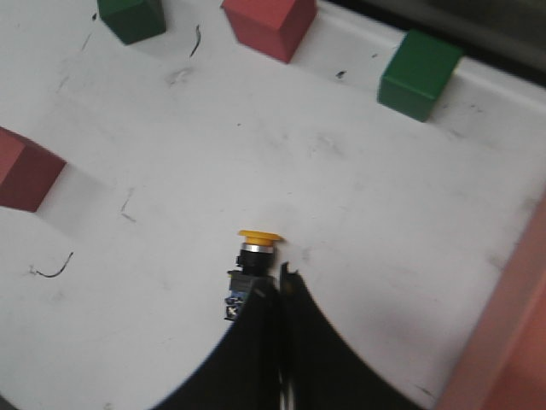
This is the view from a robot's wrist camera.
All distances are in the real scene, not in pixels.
Question: Estimate the distance that separates the spot at (154, 190) and the spot at (379, 351). No need to be exact.
Answer: 253mm

Question: Between the spot at (363, 341) and the spot at (154, 190), how much farther out is the latter? No need to be exact.
Answer: 57mm

Question: Would you say the spot at (371, 313) or the spot at (180, 33) is farther from the camera?
Answer: The spot at (180, 33)

Question: Depth to the spot at (140, 55), please. No need to be exact.
Answer: 446mm

Question: Estimate, in the real 3D scene, the distance from the spot at (140, 55) to the spot at (180, 33). No need to be exact.
Answer: 48mm

Question: Calculate the distance from the spot at (363, 341) to the spot at (371, 313). No need to be exact.
Answer: 24mm

Question: How far is the spot at (489, 197) from where the picture was taken? No need to be exact.
Answer: 362mm

